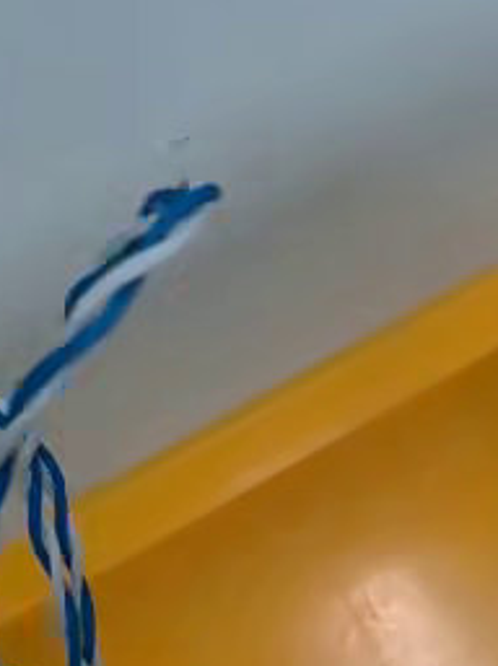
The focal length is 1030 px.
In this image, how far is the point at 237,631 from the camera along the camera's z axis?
30.5 centimetres

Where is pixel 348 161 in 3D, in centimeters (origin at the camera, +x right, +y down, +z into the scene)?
(2.8, -5.0, 30.8)

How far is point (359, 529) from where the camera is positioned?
1.022 feet

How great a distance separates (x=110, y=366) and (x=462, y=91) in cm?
13.2

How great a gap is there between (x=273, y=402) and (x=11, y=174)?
10.6 centimetres

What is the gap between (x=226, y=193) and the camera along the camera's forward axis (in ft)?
0.99

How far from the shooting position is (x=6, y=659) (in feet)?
0.95

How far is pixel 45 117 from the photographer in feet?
0.94

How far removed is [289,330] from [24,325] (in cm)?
7.8

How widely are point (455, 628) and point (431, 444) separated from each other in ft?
0.19

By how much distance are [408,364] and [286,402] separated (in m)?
0.03

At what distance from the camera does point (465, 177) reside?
0.32 m

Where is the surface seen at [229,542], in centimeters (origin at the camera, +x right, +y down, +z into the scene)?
(-0.6, 6.2, 30.3)

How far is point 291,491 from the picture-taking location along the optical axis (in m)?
0.31

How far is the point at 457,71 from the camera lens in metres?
0.31

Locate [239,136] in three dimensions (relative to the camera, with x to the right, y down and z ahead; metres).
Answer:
(-0.003, -0.056, 0.300)

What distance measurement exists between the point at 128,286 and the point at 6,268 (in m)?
0.04

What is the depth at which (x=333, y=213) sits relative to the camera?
1.010 ft
